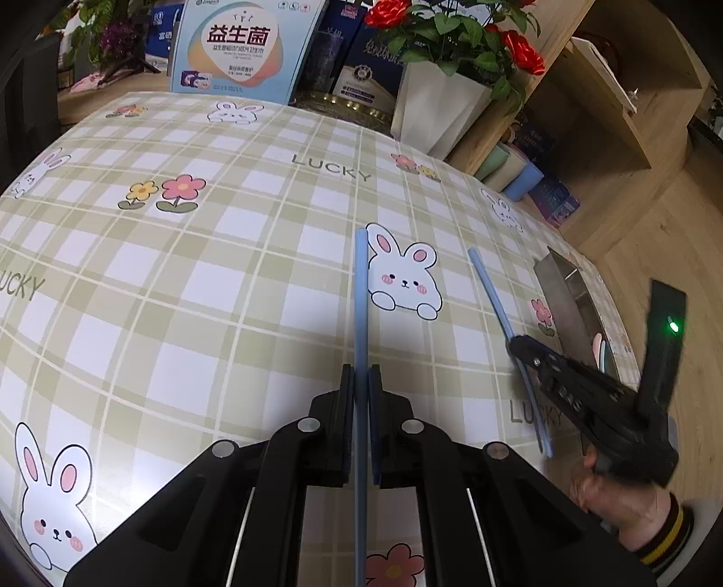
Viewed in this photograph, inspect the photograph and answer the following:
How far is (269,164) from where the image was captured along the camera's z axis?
0.249 m

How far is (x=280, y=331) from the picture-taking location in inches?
6.34

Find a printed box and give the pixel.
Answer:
(240,50)

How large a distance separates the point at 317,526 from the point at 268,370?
3.59 inches

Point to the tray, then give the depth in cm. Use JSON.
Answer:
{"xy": [563, 294], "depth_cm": 28.7}

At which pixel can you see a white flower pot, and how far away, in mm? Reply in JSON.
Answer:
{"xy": [436, 109], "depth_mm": 369}

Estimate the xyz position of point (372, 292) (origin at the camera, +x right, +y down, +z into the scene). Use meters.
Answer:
(0.009, -0.006, 0.205)

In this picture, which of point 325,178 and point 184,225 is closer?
point 184,225

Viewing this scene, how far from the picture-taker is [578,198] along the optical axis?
572 millimetres

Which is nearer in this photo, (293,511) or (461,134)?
(293,511)

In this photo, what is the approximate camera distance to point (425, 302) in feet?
0.723

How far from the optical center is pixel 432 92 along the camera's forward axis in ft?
1.132

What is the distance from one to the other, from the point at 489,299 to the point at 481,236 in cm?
11.1

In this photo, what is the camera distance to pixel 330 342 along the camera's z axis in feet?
0.558

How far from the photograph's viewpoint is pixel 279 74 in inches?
14.61

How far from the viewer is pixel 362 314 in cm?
18.5

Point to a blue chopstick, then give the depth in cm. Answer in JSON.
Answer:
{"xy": [362, 289], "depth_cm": 19.4}

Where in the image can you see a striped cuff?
(664, 528)

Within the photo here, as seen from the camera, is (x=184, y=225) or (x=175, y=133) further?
(x=175, y=133)

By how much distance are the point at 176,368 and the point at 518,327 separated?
11.68 inches

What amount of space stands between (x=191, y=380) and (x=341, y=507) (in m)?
0.104

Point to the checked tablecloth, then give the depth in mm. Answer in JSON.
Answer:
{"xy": [204, 280], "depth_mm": 158}

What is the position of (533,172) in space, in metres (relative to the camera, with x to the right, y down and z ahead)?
(0.398, -0.292, 0.495)
